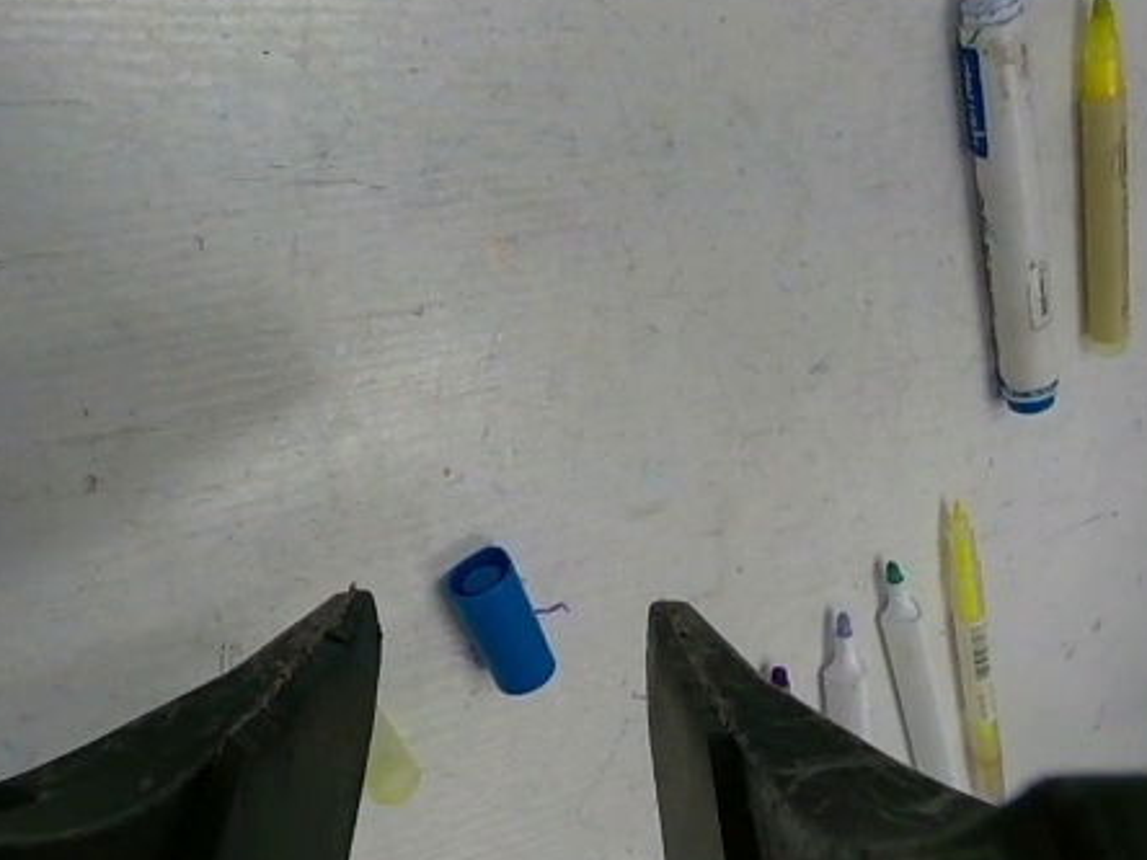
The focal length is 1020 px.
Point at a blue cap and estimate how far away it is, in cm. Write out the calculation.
Location: (499, 618)
Edges: (468, 558), (537, 688)
Apparent span = √((537 − 468)² + (688 − 558)²) = 147 px
Real span ≈ 3.3 cm
Distance = focal length × real span / apparent span = 1020 × 3.3 / 147 = 22.9 cm
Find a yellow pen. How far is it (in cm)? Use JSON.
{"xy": [1104, 138], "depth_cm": 27.5}
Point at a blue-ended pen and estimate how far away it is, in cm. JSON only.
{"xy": [1001, 151], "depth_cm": 25.2}
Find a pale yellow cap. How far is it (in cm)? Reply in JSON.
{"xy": [396, 765], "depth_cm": 22.6}
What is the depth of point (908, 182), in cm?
25.3
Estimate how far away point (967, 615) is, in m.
0.323
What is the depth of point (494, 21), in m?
0.185
